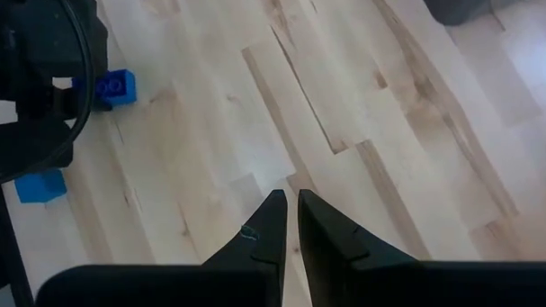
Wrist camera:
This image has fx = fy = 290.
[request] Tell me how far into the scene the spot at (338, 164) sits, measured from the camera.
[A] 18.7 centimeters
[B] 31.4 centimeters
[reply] B
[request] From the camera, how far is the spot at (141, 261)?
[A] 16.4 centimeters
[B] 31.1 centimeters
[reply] B
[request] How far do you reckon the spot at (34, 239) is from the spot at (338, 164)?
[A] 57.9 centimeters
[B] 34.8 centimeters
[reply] B
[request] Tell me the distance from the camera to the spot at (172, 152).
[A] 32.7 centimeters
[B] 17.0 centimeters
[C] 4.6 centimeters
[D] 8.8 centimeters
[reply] A
